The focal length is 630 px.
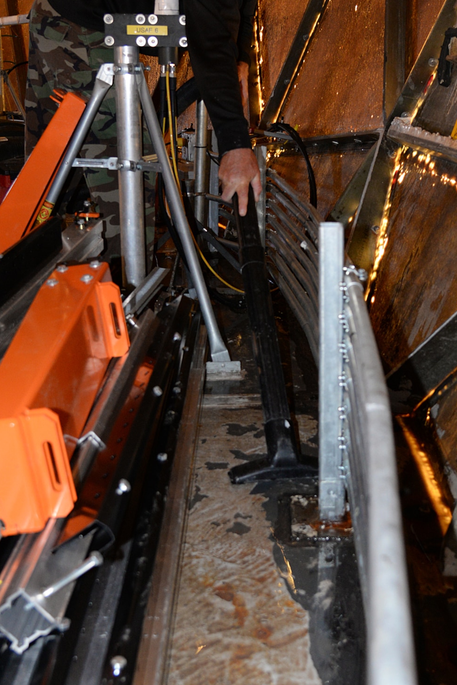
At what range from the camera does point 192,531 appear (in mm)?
1486

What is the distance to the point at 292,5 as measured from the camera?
3.72m

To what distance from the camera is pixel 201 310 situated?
7.66 ft

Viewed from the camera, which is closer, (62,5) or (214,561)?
(214,561)

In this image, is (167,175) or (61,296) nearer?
(61,296)

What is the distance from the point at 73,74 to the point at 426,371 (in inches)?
79.2

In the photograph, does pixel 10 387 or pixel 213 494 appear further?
pixel 213 494

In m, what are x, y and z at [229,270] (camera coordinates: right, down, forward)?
(0.01, -0.43, 3.68)

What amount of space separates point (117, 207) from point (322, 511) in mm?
1919

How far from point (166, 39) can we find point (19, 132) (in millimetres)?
2225

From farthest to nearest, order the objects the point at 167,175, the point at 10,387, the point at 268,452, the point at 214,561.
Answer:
the point at 167,175
the point at 268,452
the point at 214,561
the point at 10,387

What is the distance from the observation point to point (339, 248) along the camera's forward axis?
1168 millimetres

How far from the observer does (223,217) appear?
4168mm

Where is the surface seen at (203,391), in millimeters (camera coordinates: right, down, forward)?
(-85, 166, 2157)

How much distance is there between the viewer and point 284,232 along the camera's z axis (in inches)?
102

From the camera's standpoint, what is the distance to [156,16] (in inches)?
76.9

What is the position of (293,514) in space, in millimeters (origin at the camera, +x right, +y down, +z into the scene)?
(158, 412, 1538)

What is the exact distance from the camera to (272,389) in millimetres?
1724

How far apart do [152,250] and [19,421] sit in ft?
6.06

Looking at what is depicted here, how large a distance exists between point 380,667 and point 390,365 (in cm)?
152

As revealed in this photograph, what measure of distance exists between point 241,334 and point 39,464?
5.45 feet

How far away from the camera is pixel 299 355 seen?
2.50m

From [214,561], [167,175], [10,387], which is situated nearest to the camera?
[10,387]
